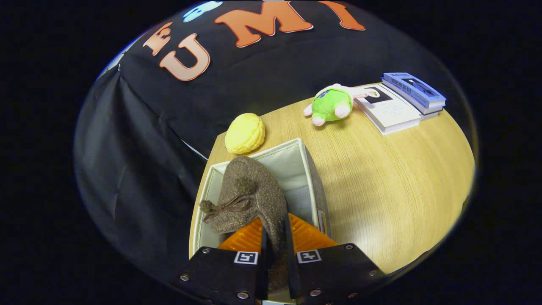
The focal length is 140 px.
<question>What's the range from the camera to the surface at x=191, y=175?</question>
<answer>It's 73.5 centimeters away.</answer>
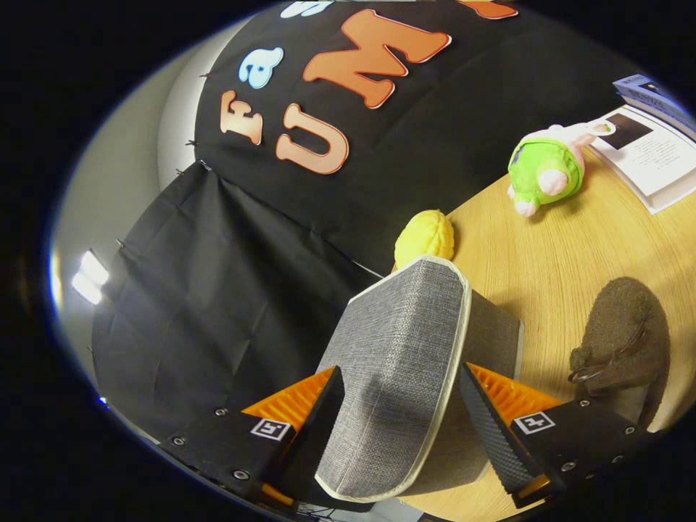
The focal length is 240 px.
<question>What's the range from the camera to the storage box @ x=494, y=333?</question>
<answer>It's 18.3 centimeters away.</answer>
